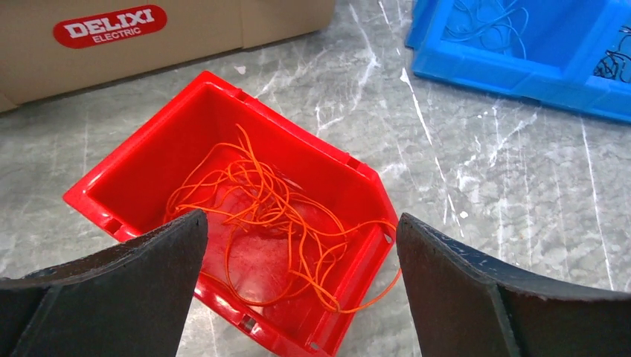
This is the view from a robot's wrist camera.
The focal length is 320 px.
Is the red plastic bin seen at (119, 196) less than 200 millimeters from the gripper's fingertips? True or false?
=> True
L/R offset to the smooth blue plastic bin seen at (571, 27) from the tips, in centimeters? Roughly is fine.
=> 25 centimeters to the right
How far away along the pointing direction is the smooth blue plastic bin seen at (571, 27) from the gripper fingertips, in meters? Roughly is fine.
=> Roughly 0.23 meters
